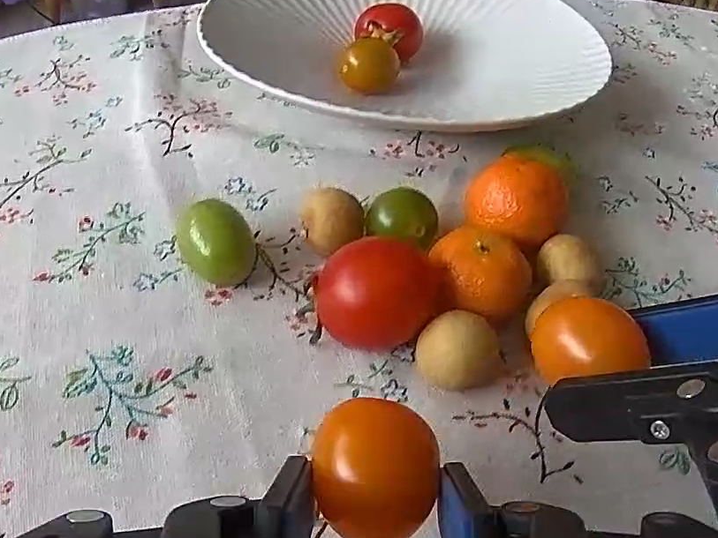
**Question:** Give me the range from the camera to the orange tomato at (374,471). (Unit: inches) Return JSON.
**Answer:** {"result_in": 5.5}

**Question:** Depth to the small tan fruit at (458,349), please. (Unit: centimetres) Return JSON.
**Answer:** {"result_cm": 20.1}

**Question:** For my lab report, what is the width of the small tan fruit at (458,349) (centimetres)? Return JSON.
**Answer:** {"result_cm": 2.8}

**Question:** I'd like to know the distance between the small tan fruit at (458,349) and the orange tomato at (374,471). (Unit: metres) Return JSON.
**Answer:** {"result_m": 0.071}

